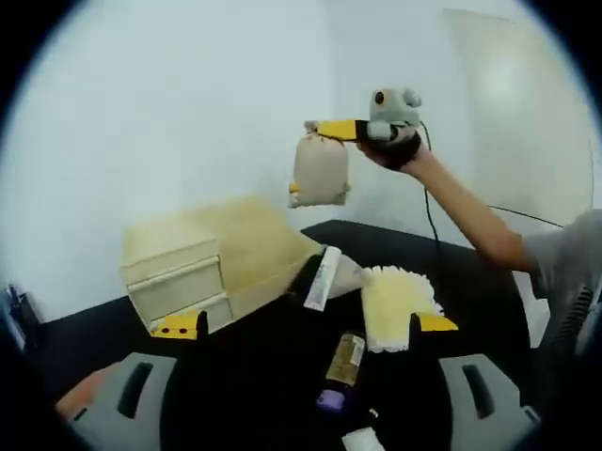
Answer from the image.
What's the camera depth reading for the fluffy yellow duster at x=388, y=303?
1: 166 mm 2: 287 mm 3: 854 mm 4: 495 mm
2: 287 mm
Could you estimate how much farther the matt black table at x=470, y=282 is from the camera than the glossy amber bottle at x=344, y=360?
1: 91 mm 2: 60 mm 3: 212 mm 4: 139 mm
4: 139 mm
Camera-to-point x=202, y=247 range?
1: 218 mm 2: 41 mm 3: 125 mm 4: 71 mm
1: 218 mm
